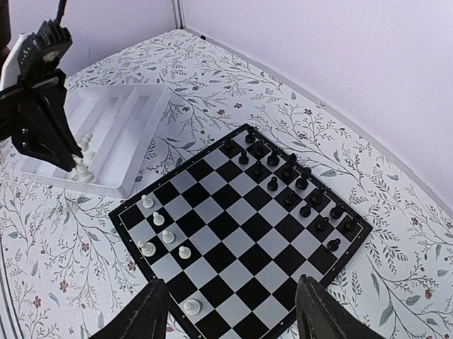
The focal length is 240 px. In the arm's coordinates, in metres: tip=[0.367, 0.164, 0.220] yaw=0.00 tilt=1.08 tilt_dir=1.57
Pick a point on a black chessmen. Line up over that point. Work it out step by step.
Black chessmen: at (272, 185)
Spot straight below the gripper: (232, 310)
Gap right in the image: about 0.062 m
Gap up in the image: about 0.169 m
Image right, in the arm's axes = (cos(yaw), sin(yaw)) = (cos(0.00), sin(0.00)) = (1.000, 0.000)
Image up, in the arm's axes = (-sin(yaw), cos(yaw)) = (0.000, 1.000)
Move = gap right * image right + gap up * image up = 0.062 * (1.000, 0.000) + 0.169 * (0.000, 1.000) = (0.062, 0.169) m
New position = tip + move = (0.367, 0.164) + (0.062, 0.169) = (0.429, 0.333) m
Distance to move = sqrt(0.062^2 + 0.169^2) = 0.180 m
Lined up before moving (within 0.02 m)? 0.180 >= 0.02, so no
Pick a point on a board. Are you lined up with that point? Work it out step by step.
Board: at (250, 241)
Spot straight below the gripper: (232, 310)
Gap right in the image: about 0.026 m
Gap up in the image: about 0.089 m
Image right, in the arm's axes = (cos(yaw), sin(yaw)) = (cos(0.00), sin(0.00)) = (1.000, 0.000)
Image up, in the arm's axes = (-sin(yaw), cos(yaw)) = (0.000, 1.000)
Move = gap right * image right + gap up * image up = 0.026 * (1.000, 0.000) + 0.089 * (0.000, 1.000) = (0.026, 0.089) m
New position = tip + move = (0.367, 0.164) + (0.026, 0.089) = (0.393, 0.253) m
Distance to move = sqrt(0.026^2 + 0.089^2) = 0.093 m
Lined up (within 0.02 m)? 0.093 >= 0.02, so no
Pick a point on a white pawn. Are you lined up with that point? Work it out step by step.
White pawn: at (158, 219)
Spot straight below the gripper: (232, 310)
Gap right in the image: about -0.097 m
Gap up in the image: about 0.118 m
Image right, in the arm's axes = (cos(yaw), sin(yaw)) = (cos(0.00), sin(0.00)) = (1.000, 0.000)
Image up, in the arm's axes = (-sin(yaw), cos(yaw)) = (0.000, 1.000)
Move = gap right * image right + gap up * image up = -0.097 * (1.000, 0.000) + 0.118 * (0.000, 1.000) = (-0.097, 0.118) m
New position = tip + move = (0.367, 0.164) + (-0.097, 0.118) = (0.270, 0.282) m
Distance to move = sqrt((-0.097)^2 + 0.118^2) = 0.153 m
Lined up (within 0.02 m)? 0.153 >= 0.02, so no
